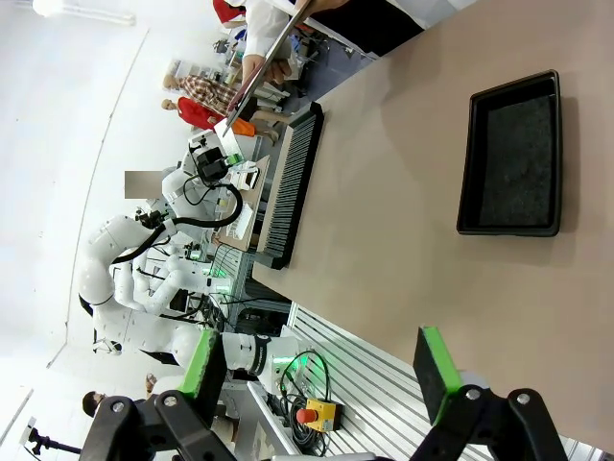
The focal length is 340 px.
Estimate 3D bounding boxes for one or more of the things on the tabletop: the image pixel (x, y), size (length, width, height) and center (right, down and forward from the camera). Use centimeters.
1. black plastic tray: [511, 185], [19.0, 12.9, 2.7], [24.1, -8.5, 33.9] cm

